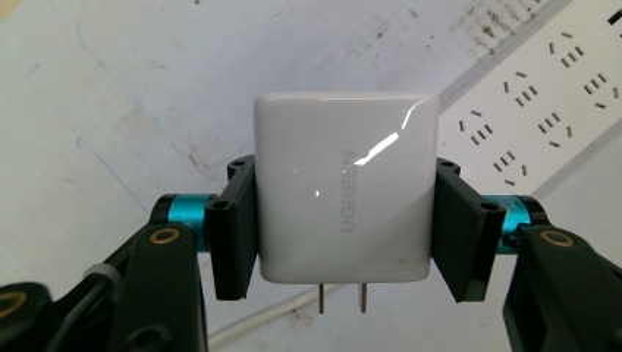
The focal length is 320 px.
How far back from the lens is the spot at pixel (194, 19) in cm?
=> 25.4 cm
At what distance from the camera does the spot at pixel (298, 107) appear in cm?
=> 8.4 cm
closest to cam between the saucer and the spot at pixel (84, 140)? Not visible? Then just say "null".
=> null
From this vantage point, how far off is the glossy white square plug-in charger in cm? Not visible? Then just say "null".
=> 8.8 cm
